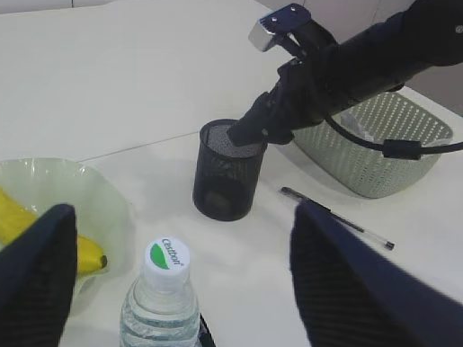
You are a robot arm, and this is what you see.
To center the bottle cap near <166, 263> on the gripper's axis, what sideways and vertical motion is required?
Go 9 mm left and 118 mm down.

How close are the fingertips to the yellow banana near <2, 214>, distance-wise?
Distance is 424 mm.

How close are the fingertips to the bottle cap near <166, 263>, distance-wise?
Distance is 178 mm.

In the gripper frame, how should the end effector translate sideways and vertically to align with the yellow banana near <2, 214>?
Shift 196 mm left and 203 mm down.

